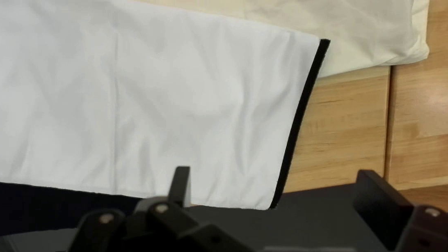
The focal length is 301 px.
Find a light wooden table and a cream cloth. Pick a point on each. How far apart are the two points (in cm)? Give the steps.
Light wooden table: at (342, 131), depth ≈ 46.3 cm
Cream cloth: at (350, 37), depth ≈ 40.2 cm
Gap in the image plane ≈ 12.3 cm
Depth gap = 46.3 − 40.2 = 6.1 cm
Straight-line distance = √(gap in the image plane² + depth gap²) = √(12.3² + 6.1²) = 13.7 cm
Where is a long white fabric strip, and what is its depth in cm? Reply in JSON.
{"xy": [186, 91], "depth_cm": 43.3}
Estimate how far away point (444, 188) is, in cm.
86.9
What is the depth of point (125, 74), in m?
0.423
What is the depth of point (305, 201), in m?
1.575
